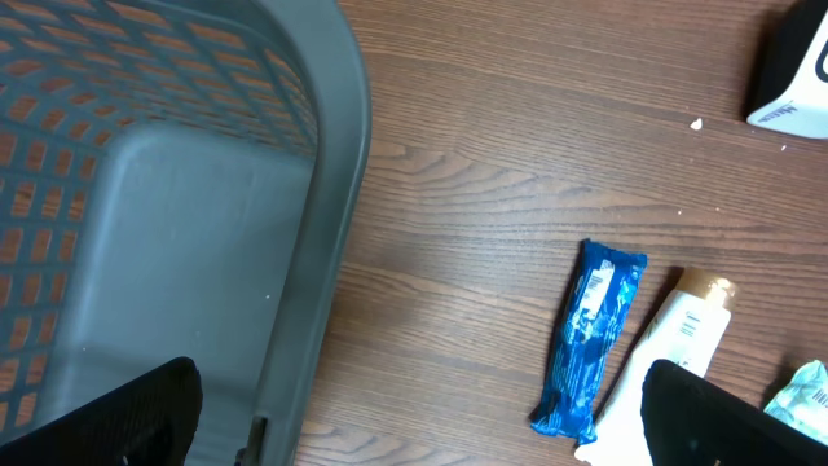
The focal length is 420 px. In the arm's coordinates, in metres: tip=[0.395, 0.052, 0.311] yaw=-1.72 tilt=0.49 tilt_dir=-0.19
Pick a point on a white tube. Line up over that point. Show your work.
White tube: at (682, 335)
Where the gripper would land: (407, 279)
Error right in the image ≈ 0.246 m
Error up in the image ≈ -0.045 m
Image right, in the arm's axes = (cos(yaw), sin(yaw)) = (cos(-1.72), sin(-1.72)) = (-0.149, -0.989)
Image up, in the arm's axes = (-sin(yaw), cos(yaw)) = (0.989, -0.149)
Move = error right * image right + error up * image up = 0.246 * (-0.149, -0.989) + (-0.045) * (0.989, -0.149) = (-0.081, -0.237) m
New position = tip + move = (0.395, 0.052) + (-0.081, -0.237) = (0.314, -0.185) m
Length of the move = sqrt((-0.081)^2 + (-0.237)^2) = 0.250 m
Lined up already (within 0.02 m)? 0.250 >= 0.02, so no
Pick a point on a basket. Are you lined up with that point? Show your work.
Basket: at (185, 104)
Where the gripper would land: (407, 279)
Error right in the image ≈ -0.176 m
Error up in the image ≈ 0.141 m
Image right, in the arm's axes = (cos(yaw), sin(yaw)) = (cos(-1.72), sin(-1.72)) = (-0.149, -0.989)
Image up, in the arm's axes = (-sin(yaw), cos(yaw)) = (0.989, -0.149)
Move = error right * image right + error up * image up = -0.176 * (-0.149, -0.989) + 0.141 * (0.989, -0.149) = (0.166, 0.153) m
New position = tip + move = (0.395, 0.052) + (0.166, 0.153) = (0.561, 0.205) m
Length of the move = sqrt(0.166^2 + 0.153^2) = 0.226 m
Lined up (within 0.02 m)? 0.226 >= 0.02, so no
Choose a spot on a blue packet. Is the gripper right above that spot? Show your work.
Blue packet: at (611, 271)
Where the gripper would land: (407, 279)
Error right in the image ≈ 0.186 m
Error up in the image ≈ 0.012 m
Image right, in the arm's axes = (cos(yaw), sin(yaw)) = (cos(-1.72), sin(-1.72)) = (-0.149, -0.989)
Image up, in the arm's axes = (-sin(yaw), cos(yaw)) = (0.989, -0.149)
Move = error right * image right + error up * image up = 0.186 * (-0.149, -0.989) + 0.012 * (0.989, -0.149) = (-0.016, -0.186) m
New position = tip + move = (0.395, 0.052) + (-0.016, -0.186) = (0.379, -0.134) m
Length of the move = sqrt((-0.016)^2 + (-0.186)^2) = 0.187 m
Lined up (within 0.02 m)? 0.187 >= 0.02, so no
